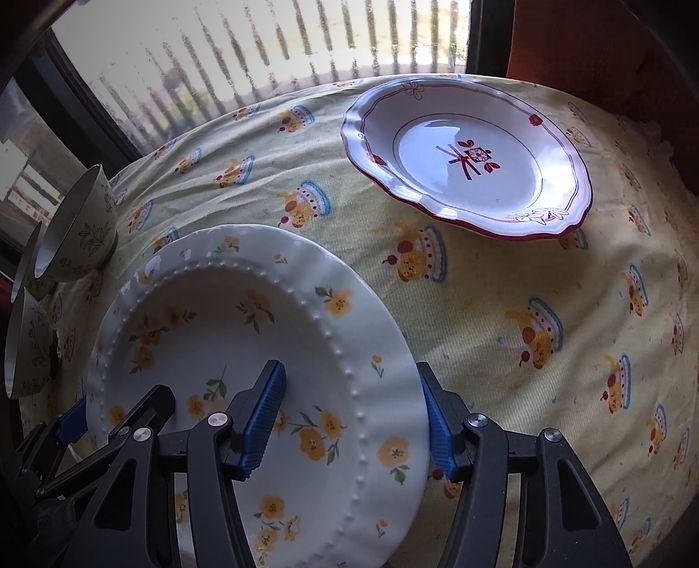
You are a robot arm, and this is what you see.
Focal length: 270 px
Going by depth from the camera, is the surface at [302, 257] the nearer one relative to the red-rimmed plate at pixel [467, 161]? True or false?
True

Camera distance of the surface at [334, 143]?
I'd say 18.6 centimetres.

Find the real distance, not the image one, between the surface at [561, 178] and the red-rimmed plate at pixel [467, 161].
7.1 centimetres or so.

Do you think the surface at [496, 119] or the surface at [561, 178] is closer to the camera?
Going with the surface at [561, 178].

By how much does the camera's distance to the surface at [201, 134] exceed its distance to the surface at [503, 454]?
I'd say 17.4 centimetres.

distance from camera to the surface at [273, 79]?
132.0 centimetres or so.

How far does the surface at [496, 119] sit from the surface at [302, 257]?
About 20.1 centimetres.

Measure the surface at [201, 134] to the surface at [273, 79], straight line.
approx 173.1 centimetres

